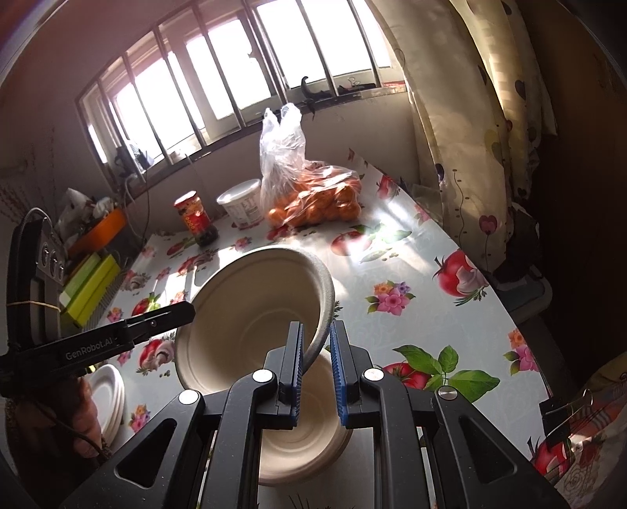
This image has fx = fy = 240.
Q1. i need the depth for the point at column 229, row 102
[cm] Digits only.
A1. 55.6

Q2. I want to know how far the point at column 209, row 192 is from the camera. [cm] Digits only.
A2. 70.8

Q3. which of the point at column 385, row 346 and the point at column 337, row 74 does the camera see from farther away
A3. point at column 337, row 74

Q4. closer to camera: the point at column 464, row 88 or the point at column 192, row 249?
A4. point at column 464, row 88

Q5. Let me know the depth of the point at column 282, row 124. [cm] Digits only.
A5. 35.8

